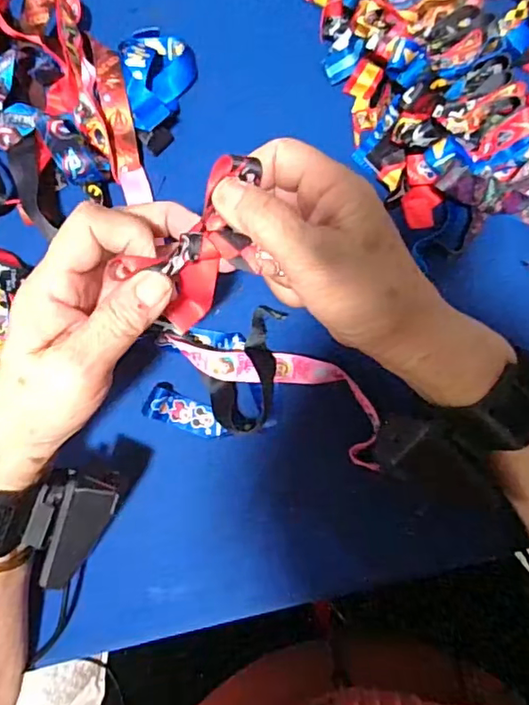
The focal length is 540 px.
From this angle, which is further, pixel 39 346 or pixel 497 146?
pixel 497 146

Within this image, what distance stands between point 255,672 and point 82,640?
16.7cm

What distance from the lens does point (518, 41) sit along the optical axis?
1.320 feet

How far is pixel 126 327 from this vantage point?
0.25 metres

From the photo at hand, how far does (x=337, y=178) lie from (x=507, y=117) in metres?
0.19

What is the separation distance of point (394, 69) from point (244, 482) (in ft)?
0.98

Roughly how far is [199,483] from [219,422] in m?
0.04

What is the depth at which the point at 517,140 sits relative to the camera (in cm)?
36.7

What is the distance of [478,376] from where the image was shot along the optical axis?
0.27m

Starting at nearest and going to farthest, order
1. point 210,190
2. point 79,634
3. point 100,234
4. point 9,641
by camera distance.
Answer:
point 100,234 → point 210,190 → point 9,641 → point 79,634

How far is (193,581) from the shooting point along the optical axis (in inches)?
13.91

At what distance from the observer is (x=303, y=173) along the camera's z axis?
267mm

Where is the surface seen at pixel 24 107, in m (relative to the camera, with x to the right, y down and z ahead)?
(-0.164, -0.167, 0.341)

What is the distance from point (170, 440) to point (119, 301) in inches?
5.37

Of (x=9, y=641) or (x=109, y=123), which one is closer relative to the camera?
(x=9, y=641)

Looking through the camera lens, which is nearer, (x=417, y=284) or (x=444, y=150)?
(x=417, y=284)

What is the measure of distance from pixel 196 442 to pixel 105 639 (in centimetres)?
12.9

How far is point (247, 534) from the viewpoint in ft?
1.18

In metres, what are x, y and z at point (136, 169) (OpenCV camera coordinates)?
(-0.094, -0.134, 0.376)

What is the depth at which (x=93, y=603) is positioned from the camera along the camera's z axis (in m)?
0.35

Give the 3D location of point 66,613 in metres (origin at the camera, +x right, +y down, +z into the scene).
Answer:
(-0.123, 0.160, 0.344)

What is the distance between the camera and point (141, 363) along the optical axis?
1.208 feet

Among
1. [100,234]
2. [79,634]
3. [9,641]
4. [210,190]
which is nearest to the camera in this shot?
[100,234]
